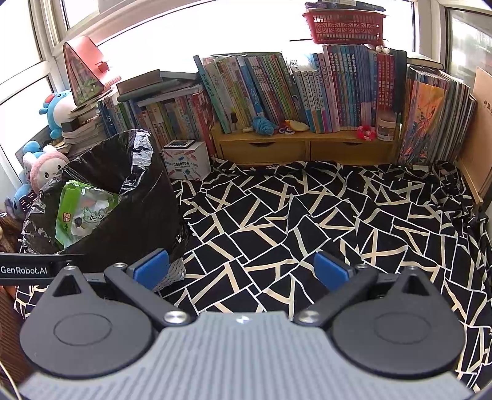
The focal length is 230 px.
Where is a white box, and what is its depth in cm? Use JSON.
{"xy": [190, 163], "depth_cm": 60.7}
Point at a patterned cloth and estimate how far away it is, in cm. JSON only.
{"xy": [260, 224], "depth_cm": 47.6}
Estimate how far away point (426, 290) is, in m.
0.056
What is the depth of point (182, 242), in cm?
34.8
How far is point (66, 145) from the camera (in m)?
0.621
